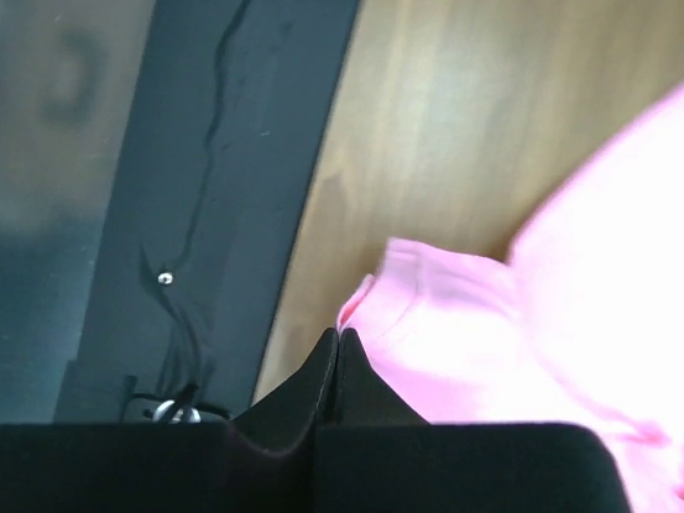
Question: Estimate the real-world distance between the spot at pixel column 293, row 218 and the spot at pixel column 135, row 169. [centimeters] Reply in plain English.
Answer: Measured point to point, the spot at pixel column 293, row 218 and the spot at pixel column 135, row 169 are 10.5 cm apart.

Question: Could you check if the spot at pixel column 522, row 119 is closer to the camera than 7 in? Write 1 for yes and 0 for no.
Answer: 0

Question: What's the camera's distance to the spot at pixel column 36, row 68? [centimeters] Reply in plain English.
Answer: The spot at pixel column 36, row 68 has a depth from the camera of 30.7 cm.

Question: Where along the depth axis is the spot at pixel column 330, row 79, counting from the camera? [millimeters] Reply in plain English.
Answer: The spot at pixel column 330, row 79 has a depth from the camera of 325 mm.

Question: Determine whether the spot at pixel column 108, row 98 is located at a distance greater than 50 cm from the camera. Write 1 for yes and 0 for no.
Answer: 0

